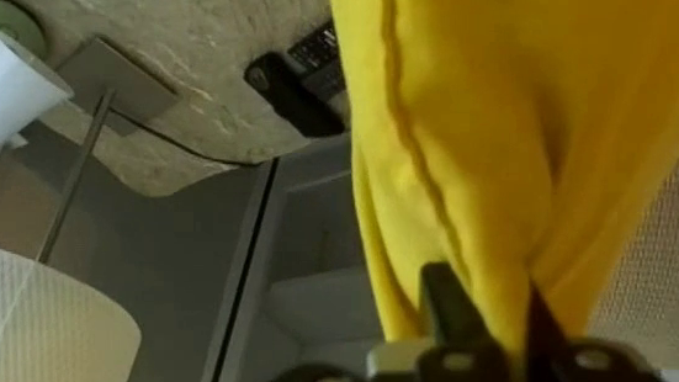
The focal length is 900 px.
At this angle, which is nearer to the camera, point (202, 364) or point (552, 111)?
point (552, 111)

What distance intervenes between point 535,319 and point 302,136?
50.28 inches

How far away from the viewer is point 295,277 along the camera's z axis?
6.677 ft

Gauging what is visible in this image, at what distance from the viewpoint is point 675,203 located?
814 mm

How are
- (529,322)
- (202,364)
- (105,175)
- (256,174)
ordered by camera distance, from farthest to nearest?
1. (256,174)
2. (202,364)
3. (105,175)
4. (529,322)

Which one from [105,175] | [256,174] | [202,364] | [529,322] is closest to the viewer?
[529,322]

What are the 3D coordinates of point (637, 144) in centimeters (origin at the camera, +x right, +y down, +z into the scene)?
(5.2, -0.8, 16.1)

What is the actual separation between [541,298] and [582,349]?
1.9cm

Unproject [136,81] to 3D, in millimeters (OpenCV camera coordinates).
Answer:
(-304, -163, 1347)

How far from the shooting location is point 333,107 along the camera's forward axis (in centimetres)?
133.5

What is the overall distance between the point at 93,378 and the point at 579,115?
3.193 ft

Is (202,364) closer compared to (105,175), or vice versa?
(105,175)

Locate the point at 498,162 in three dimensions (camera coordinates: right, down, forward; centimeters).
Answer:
(2.7, -0.5, 15.3)

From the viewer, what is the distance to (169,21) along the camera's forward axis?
1255mm

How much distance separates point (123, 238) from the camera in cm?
174.4

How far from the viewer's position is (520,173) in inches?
6.01

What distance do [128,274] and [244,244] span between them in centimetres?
31.3

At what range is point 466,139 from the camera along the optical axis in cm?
15.3

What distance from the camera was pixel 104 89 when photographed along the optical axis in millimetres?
1366

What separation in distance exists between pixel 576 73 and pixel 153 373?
5.524 ft

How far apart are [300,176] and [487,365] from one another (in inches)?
77.09

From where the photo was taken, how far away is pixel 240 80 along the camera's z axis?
4.362 feet

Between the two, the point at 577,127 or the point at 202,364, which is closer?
the point at 577,127
